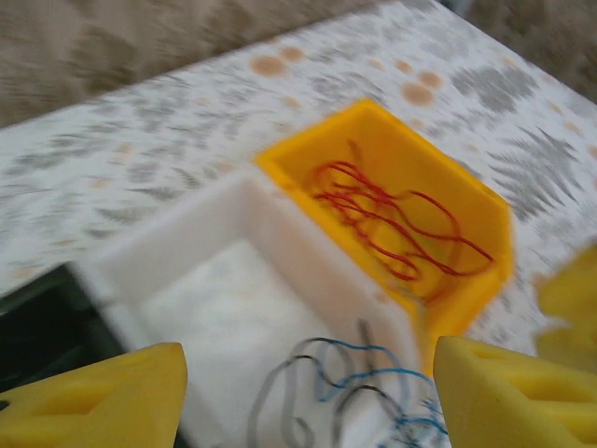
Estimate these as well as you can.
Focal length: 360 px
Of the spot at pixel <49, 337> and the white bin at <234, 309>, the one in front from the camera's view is the spot at pixel <49, 337>.
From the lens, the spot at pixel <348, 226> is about 0.314 metres away.
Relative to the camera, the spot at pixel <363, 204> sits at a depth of 0.327 metres.
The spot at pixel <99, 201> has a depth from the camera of 0.299 metres.
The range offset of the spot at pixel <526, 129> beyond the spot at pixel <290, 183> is 0.195 metres.
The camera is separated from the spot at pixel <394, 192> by 0.320 metres.
